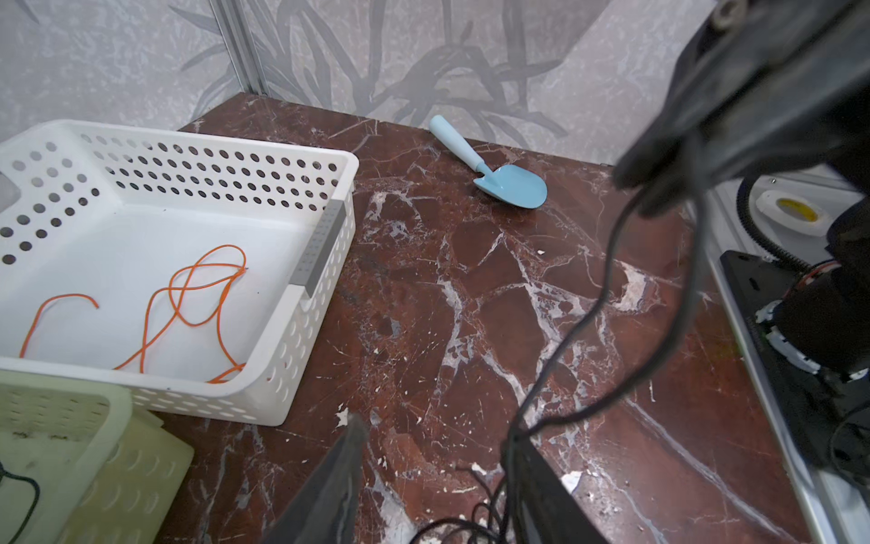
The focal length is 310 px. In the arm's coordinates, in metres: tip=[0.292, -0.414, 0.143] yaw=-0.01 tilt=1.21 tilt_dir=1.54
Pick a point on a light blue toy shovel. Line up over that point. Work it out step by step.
Light blue toy shovel: pixel (509, 188)
Where the gripper would land: (427, 507)
Offset right in the image ≈ 0.100 m
Offset up in the image ≈ 0.303 m
Image right, in the arm's axes = (cos(yaw), sin(yaw)) = (cos(-0.01), sin(-0.01)) = (1.000, -0.010)
Image up, in the arm's axes = (-sin(yaw), cos(yaw)) = (0.010, 1.000)
Move = offset right * image right + offset up * image up = 0.100 * (1.000, -0.010) + 0.303 * (0.010, 1.000) = (0.103, 0.302) m
Goal = tip + move = (0.292, -0.414) + (0.103, 0.302) = (0.395, -0.112) m
Distance to move = sqrt(0.103^2 + 0.302^2) = 0.319 m
Lined up to begin with (within 0.02 m)? 0.319 >= 0.02, so no
